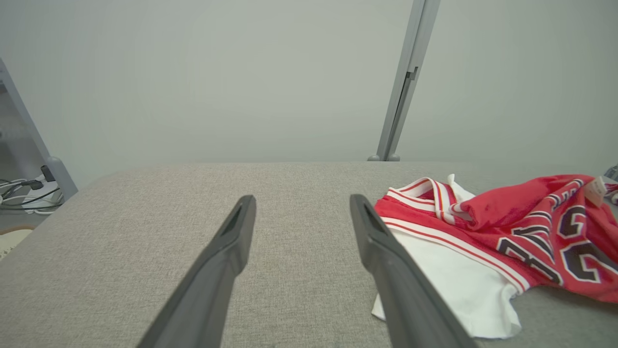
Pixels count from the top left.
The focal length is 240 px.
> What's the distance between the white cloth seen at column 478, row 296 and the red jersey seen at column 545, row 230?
About 4.1 inches.
